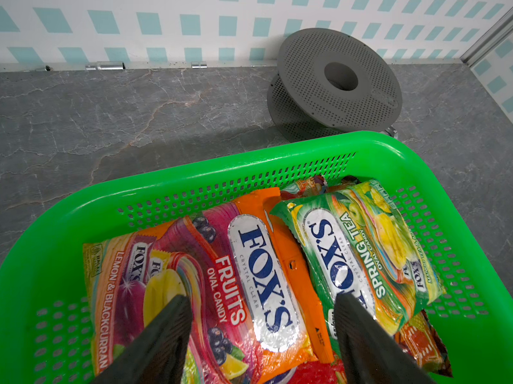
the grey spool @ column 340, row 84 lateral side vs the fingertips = right
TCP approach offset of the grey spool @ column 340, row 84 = 30.3 centimeters
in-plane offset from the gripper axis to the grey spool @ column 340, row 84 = right: 12.7 centimeters, then up: 7.0 centimeters
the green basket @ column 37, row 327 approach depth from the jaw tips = 2.3 centimeters
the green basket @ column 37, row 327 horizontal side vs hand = left
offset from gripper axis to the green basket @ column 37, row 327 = left: 14.3 centimeters, then down: 5.0 centimeters
